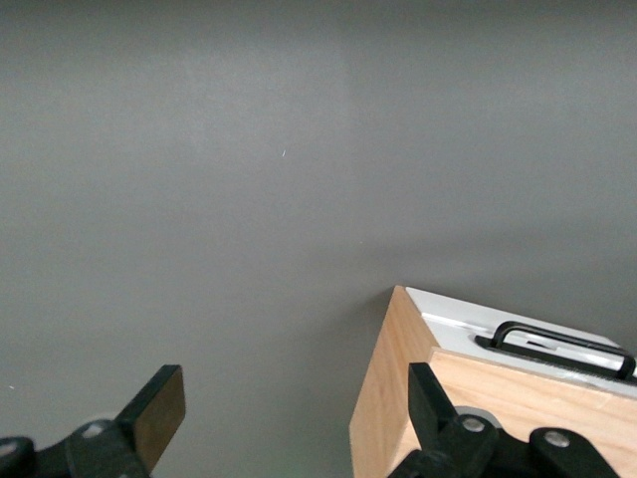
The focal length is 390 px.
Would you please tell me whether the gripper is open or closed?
It is open.
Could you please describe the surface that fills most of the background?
It is a plain, smooth grey surface.
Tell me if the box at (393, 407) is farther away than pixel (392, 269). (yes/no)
no
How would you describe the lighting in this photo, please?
Dim and uneven, with soft shadows.
